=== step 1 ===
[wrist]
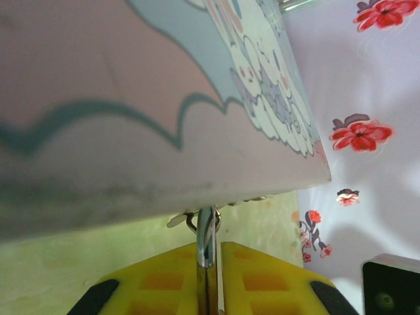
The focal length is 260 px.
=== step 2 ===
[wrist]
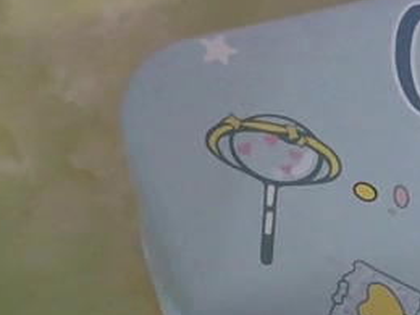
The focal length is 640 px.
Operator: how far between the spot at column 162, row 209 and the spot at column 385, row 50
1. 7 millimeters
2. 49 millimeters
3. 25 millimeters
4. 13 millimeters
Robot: 2
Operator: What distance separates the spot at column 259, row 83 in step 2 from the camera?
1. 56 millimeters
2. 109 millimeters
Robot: 2
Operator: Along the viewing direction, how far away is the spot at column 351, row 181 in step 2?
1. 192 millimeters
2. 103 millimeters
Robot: 2
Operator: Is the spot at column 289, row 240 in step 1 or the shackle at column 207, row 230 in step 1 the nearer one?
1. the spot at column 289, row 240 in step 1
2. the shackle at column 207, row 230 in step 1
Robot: 2
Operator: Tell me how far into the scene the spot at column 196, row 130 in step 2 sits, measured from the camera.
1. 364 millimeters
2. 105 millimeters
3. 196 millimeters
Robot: 2
